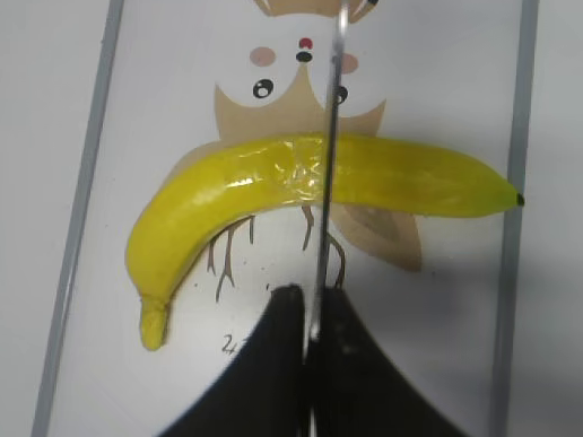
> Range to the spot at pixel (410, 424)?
7.3 cm.
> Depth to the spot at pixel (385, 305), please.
26.4 cm.
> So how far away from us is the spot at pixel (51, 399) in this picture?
28.3 cm.
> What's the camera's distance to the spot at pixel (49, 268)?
28.6 cm.
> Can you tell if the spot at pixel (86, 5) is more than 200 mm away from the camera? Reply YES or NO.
YES.
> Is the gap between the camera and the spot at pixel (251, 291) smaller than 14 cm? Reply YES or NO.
NO.
